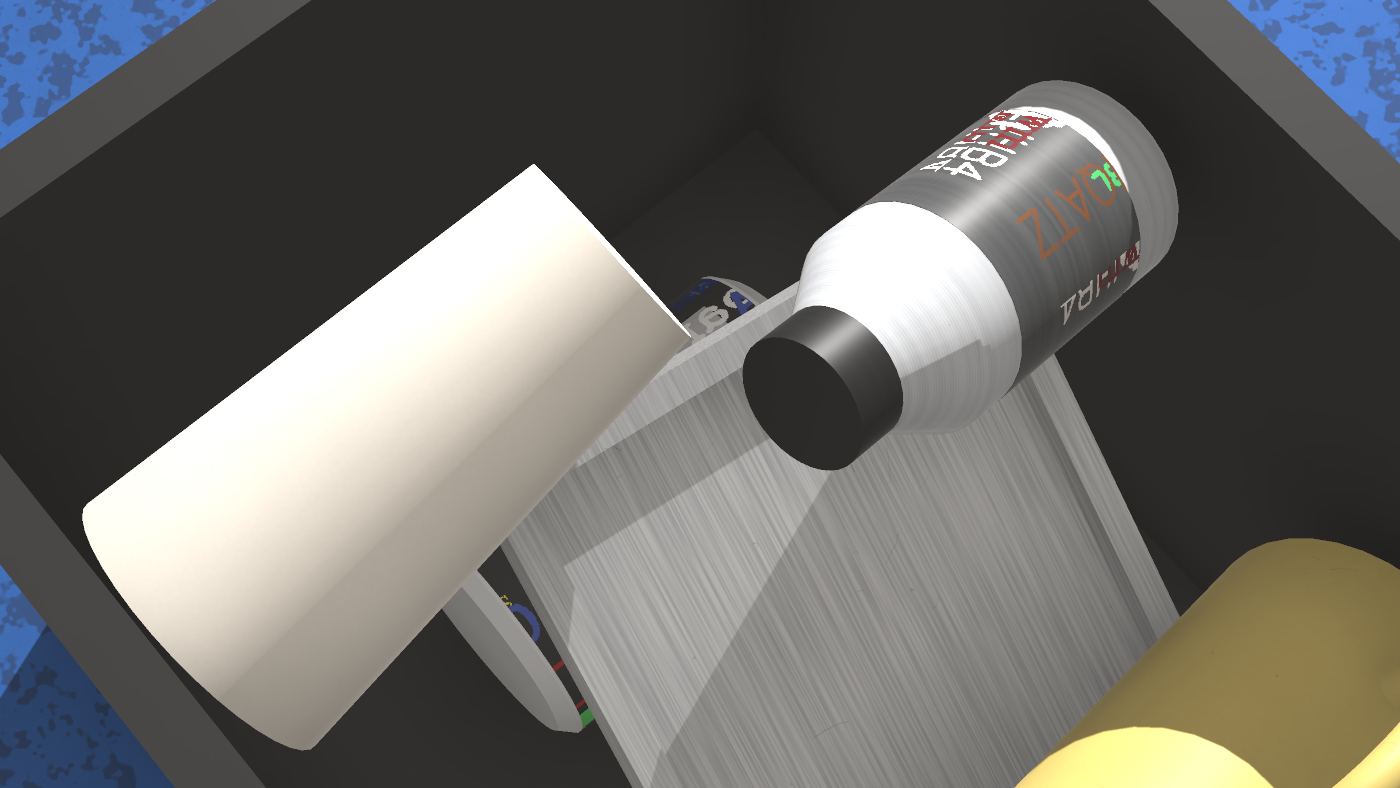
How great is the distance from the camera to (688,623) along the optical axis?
53.3cm

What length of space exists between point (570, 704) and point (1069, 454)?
144 mm

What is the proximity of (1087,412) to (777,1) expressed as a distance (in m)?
0.14

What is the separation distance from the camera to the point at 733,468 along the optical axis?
536mm

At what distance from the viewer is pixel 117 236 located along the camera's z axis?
515mm

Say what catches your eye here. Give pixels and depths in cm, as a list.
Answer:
- bottle (964, 275): 47.5 cm

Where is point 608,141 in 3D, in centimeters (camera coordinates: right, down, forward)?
(-2.5, -6.8, 66.0)

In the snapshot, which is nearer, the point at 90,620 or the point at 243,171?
the point at 90,620

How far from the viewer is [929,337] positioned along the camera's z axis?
0.47m

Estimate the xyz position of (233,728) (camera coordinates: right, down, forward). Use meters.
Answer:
(-0.127, 0.091, 0.662)

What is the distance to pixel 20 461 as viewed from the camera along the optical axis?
0.56 m

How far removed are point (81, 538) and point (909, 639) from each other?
0.21 meters

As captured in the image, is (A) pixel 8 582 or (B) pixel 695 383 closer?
(B) pixel 695 383

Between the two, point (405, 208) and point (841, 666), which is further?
point (405, 208)

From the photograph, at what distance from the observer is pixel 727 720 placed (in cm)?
53.8

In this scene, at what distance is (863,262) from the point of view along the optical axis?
1.570 ft

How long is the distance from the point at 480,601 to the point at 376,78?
137 mm

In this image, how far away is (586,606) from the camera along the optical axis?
52.5 cm
